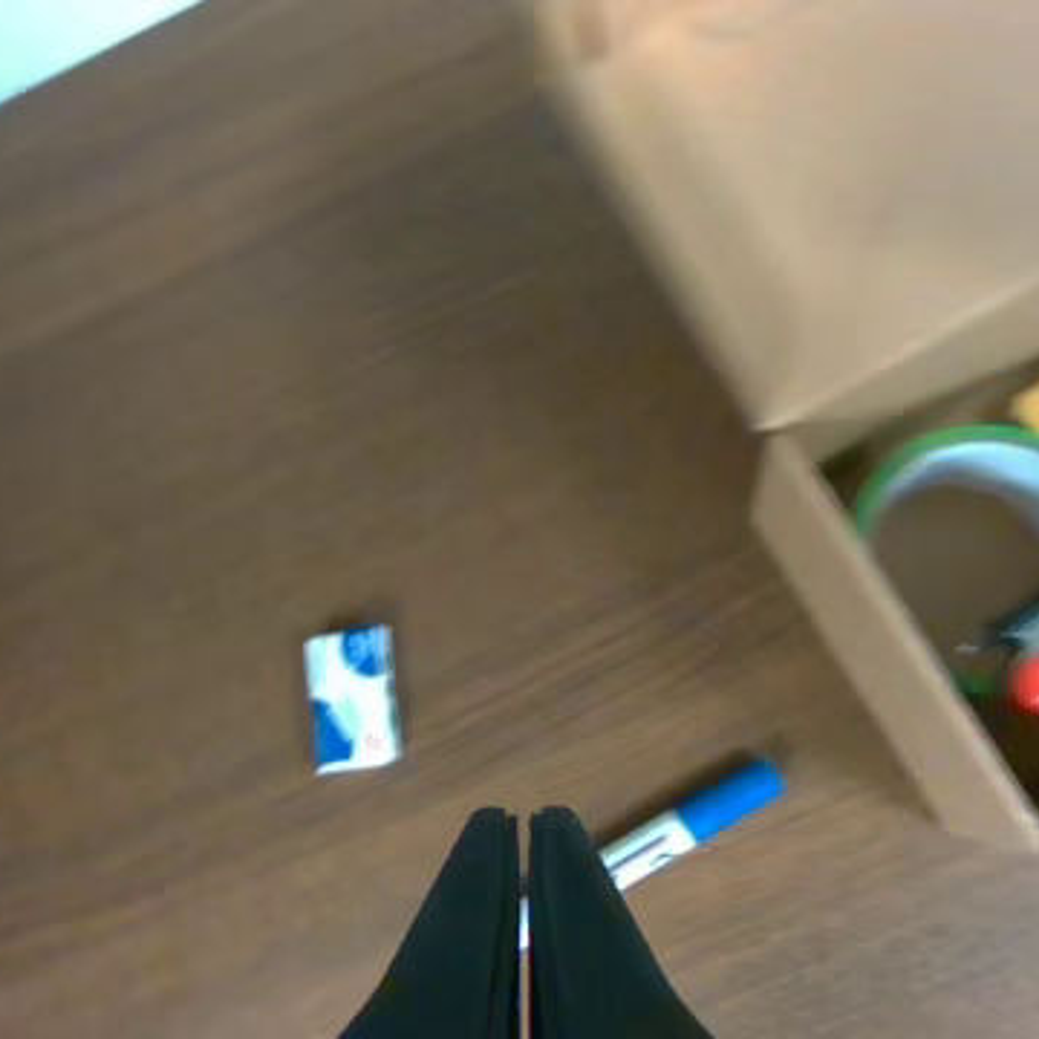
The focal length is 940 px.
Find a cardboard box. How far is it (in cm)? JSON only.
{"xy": [942, 183], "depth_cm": 28.3}
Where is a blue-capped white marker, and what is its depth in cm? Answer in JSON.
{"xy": [717, 806], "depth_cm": 33.8}
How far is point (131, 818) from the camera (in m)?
0.390
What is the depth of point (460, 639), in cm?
38.4
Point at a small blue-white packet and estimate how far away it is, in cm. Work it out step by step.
Location: (344, 653)
Endpoints: (345, 630), (360, 768)
Apparent size = sqrt((360 - 345)^2 + (768 - 630)^2) = 139 px
Physical size ≈ 5.4 cm
Depth = focal length * physical size / apparent size = 940 * 5.4 / 139 = 36.5 cm
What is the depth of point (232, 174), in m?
0.462
